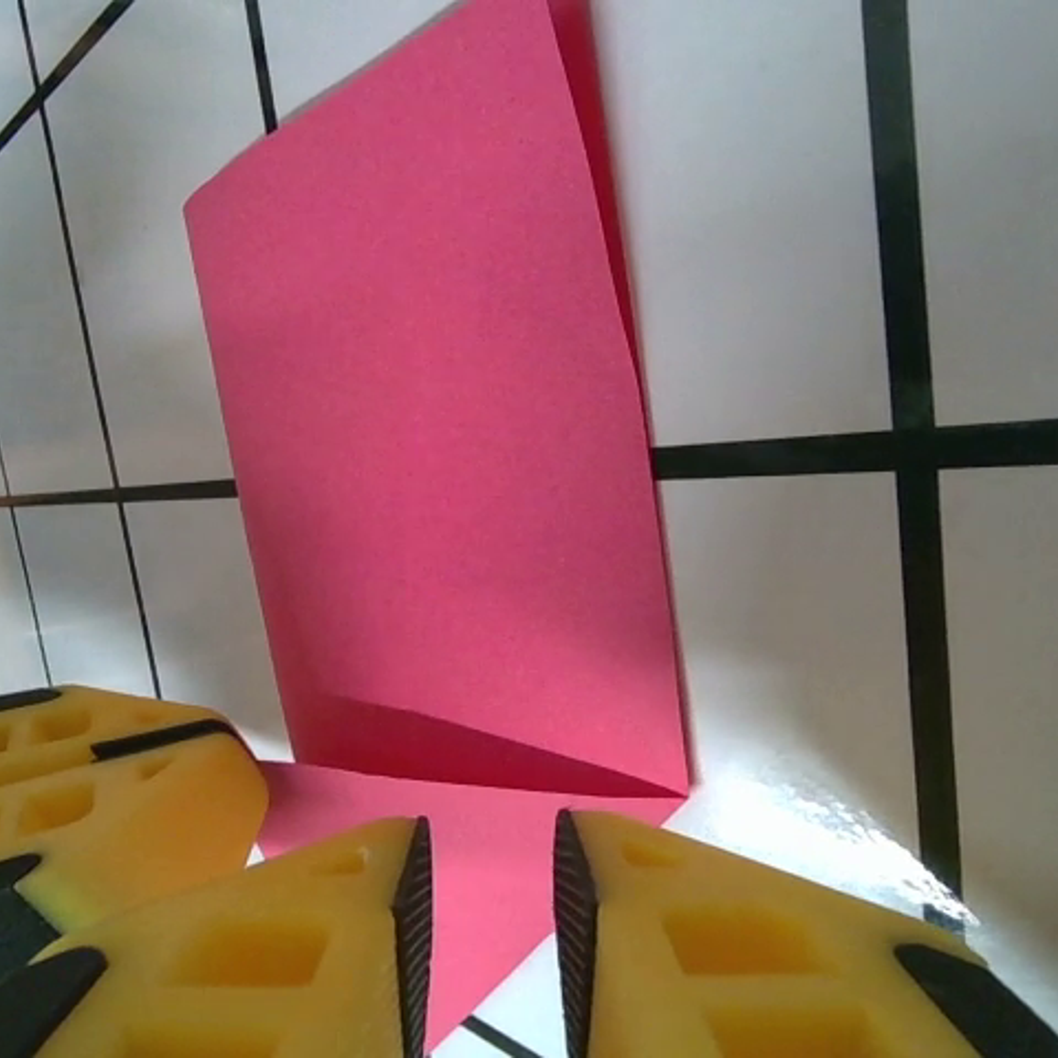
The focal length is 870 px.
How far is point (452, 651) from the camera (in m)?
0.138
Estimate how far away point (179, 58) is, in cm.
16.3
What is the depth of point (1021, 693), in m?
0.080
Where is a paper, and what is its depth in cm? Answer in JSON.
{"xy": [419, 329], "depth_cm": 12.9}
